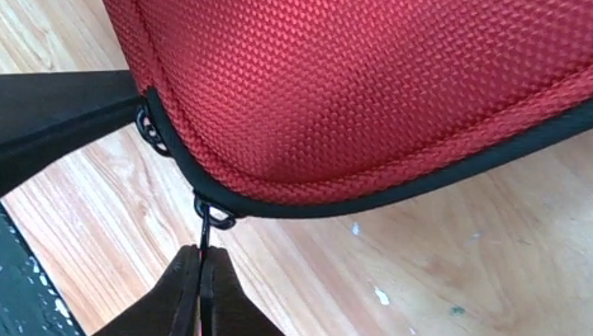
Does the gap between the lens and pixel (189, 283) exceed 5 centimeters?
yes

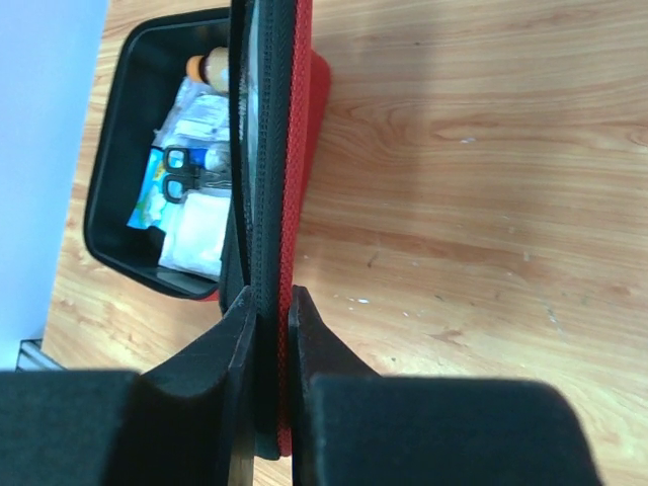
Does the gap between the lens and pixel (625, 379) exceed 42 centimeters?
no

